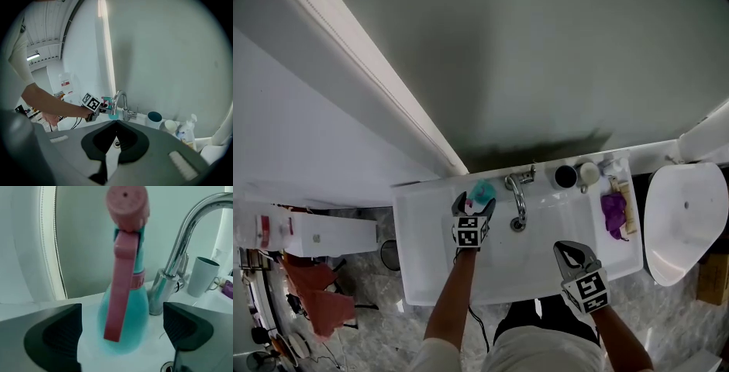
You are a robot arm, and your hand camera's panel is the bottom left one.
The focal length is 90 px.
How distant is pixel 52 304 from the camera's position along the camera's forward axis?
0.225 m

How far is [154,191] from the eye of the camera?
0.775 feet

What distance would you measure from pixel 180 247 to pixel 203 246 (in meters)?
0.809

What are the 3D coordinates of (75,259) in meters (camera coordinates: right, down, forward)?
(-0.141, -0.062, 0.310)

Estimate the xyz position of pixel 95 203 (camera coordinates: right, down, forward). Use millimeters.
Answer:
(-72, -224, 222)

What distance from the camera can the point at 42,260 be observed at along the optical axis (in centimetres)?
22.0

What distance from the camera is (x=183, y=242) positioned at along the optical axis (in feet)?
0.392

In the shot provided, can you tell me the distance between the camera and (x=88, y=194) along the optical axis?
20.1cm

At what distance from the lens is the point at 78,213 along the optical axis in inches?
8.99

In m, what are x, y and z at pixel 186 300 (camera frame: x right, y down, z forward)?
(0.225, 0.082, 0.261)

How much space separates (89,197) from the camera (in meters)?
0.207

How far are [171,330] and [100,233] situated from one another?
0.305m

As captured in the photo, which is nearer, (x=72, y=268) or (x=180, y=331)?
(x=180, y=331)

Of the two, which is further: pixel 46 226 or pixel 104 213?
pixel 104 213

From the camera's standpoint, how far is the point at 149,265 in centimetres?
43.1

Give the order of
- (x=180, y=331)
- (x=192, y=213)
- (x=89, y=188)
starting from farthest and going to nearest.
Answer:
(x=89, y=188) > (x=192, y=213) > (x=180, y=331)

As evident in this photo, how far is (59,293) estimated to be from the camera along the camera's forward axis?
1.130ft

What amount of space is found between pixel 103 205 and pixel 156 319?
356mm

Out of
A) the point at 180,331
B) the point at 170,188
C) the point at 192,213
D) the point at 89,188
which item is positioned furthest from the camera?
the point at 170,188

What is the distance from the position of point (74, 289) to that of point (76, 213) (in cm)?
27.6

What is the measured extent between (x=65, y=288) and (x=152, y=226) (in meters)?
0.431

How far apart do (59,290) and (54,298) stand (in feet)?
0.130
